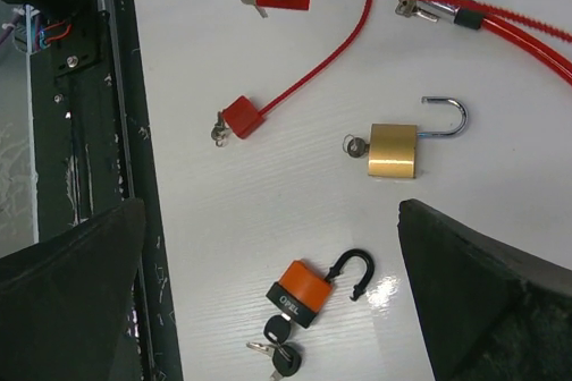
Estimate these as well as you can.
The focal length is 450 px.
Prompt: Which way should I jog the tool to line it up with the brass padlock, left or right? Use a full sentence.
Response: The side of the gripper that the brass padlock is on is the right.

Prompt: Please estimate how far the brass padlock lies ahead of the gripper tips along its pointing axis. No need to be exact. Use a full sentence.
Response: Along the gripper's pointing direction, the brass padlock lies ahead of the fingertips by 7 inches.

